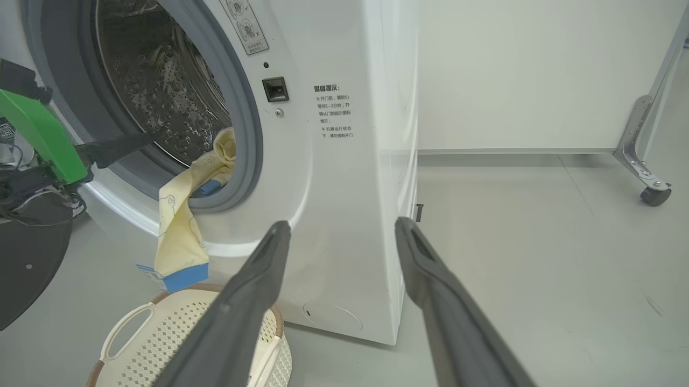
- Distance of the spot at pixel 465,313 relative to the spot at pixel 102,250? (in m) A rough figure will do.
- Roughly 1.13 m
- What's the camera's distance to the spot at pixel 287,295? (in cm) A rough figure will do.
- Roughly 44 cm
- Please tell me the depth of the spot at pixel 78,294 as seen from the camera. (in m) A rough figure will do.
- Roughly 0.69 m
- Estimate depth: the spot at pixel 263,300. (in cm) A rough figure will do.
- Roughly 8 cm
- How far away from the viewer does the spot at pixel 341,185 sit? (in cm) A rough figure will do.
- Roughly 27 cm
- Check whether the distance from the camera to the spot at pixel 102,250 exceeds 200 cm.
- No
